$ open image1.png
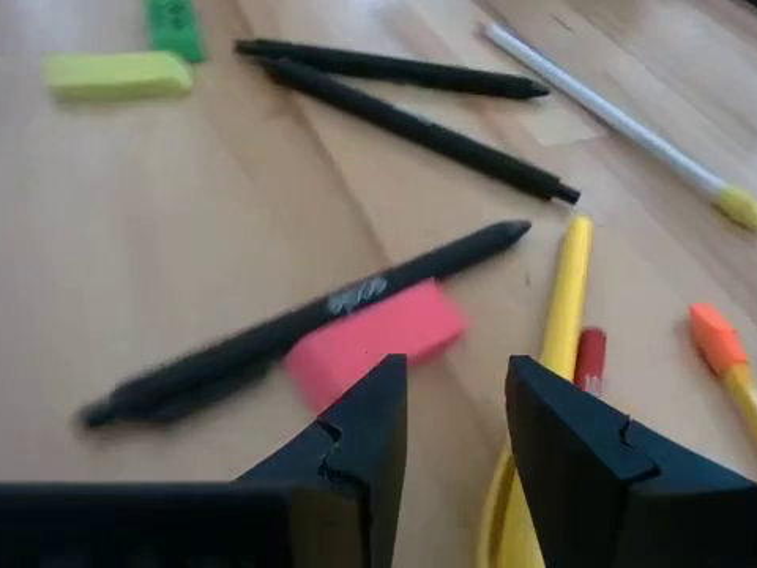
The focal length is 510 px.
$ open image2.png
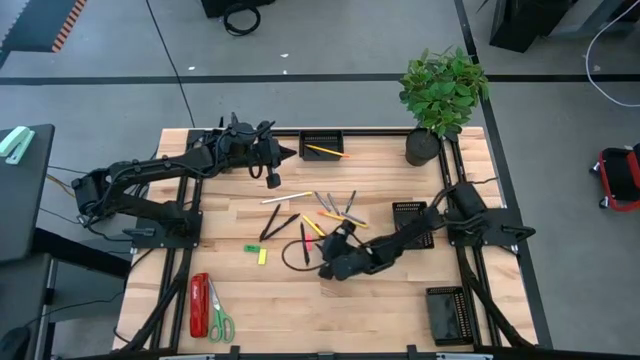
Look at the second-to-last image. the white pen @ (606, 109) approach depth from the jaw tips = 16.3 centimeters
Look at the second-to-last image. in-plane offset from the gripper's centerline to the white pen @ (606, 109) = right 8.1 centimeters, then up 5.0 centimeters
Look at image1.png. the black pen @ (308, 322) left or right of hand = left
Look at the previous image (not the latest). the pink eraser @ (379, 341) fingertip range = 3.8 centimeters
